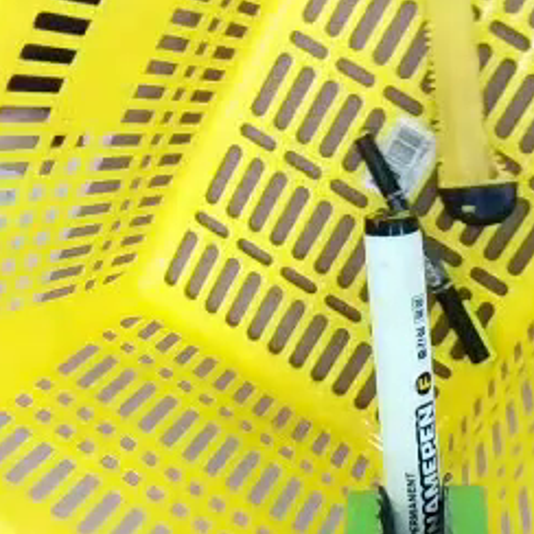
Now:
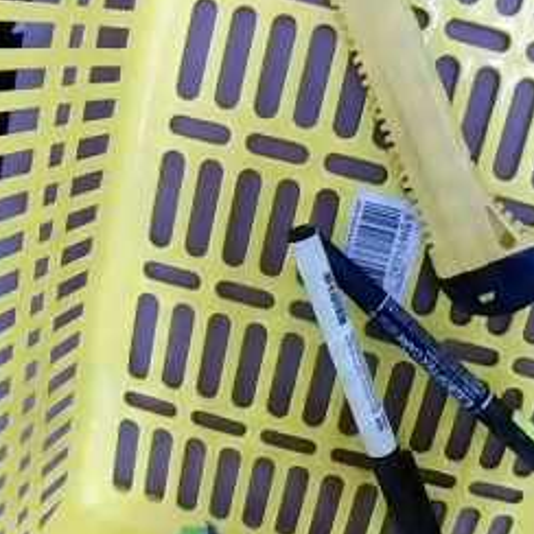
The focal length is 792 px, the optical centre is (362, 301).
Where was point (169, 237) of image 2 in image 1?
[264, 111]
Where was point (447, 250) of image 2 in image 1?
[450, 169]
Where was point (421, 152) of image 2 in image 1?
[450, 100]
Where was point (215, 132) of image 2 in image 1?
[318, 49]
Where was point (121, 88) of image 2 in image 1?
[266, 0]
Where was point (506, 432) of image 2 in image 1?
[455, 313]
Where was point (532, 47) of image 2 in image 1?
out of view
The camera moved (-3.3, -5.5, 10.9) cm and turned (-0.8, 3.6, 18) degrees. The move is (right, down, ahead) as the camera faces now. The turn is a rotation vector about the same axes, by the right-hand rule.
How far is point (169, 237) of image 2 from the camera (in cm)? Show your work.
Match in image 1: (264, 111)
Lens distortion: too large to triangulate
Estimated depth ≈ 27.4 cm
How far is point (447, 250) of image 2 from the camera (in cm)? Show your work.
Match in image 1: (450, 169)
Lens distortion: small
With the camera's turn undone = (450, 169) rotated by (0.8, -3.6, -18) degrees = (354, 145)
Shift in y = 145 - 250 = -105 px
Pixels from centre = 145 - 301 = -156 px
Depth = (focal length * move down - pixels from centre * move ahead) / shift = (792 * (-5.5) - (-156) * 10.9) / (-105) = (-4356 - (-1700.4)) / (-105) = -2655.6 / (-105) = 25.3 cm
